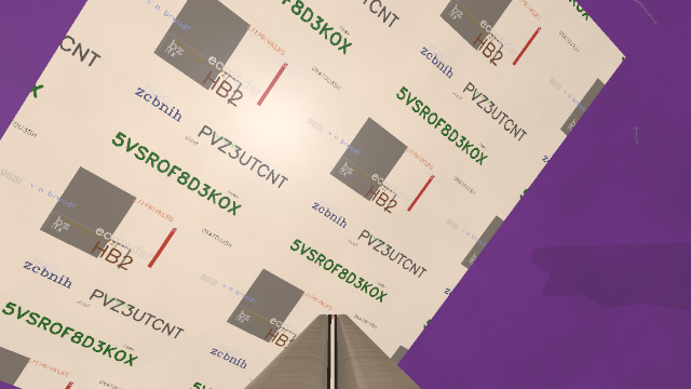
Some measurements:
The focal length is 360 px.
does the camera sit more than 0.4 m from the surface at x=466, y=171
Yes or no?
no
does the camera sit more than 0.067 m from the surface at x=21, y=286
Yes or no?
yes
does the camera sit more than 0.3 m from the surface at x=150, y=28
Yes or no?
no
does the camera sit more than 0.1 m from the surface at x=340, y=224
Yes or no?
yes
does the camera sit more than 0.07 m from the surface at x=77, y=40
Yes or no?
yes
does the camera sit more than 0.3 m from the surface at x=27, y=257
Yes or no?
no
